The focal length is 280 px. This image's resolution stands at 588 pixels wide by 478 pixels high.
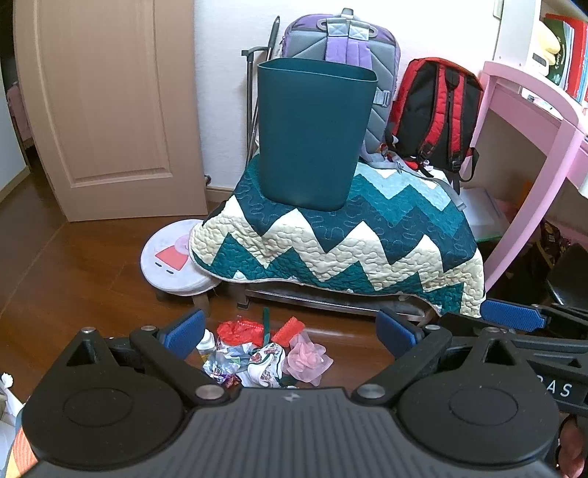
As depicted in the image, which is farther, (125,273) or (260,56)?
(125,273)

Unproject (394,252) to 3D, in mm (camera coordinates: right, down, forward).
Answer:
(221, 17, 552)

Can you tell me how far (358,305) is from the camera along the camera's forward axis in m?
0.75

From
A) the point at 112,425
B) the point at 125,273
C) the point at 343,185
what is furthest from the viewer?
the point at 125,273

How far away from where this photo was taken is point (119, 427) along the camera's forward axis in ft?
0.13

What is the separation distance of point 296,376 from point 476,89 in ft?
3.25

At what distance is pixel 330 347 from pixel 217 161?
0.82 metres

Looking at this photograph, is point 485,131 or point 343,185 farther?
point 485,131

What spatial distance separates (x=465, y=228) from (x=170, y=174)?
1.02m

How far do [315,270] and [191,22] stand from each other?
31.98 inches

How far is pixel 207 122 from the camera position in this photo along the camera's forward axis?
3.084 ft

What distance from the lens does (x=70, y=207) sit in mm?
1005

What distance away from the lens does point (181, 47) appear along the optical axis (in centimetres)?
64.2

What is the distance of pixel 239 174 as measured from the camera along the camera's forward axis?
3.596ft

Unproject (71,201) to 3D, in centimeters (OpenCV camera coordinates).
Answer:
(-102.9, -20.2, 98.3)

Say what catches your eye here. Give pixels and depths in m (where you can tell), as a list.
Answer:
- small white bottle [205, 340]
- dark teal bin [312, 132]: 0.458 m
- pink tissue [307, 362]: 0.654 m
- round white stool [172, 261]: 0.742 m
- purple backpack [341, 44]: 0.531 m
- wooden door [103, 103]: 0.717 m

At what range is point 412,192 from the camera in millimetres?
675

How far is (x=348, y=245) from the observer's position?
0.56 metres
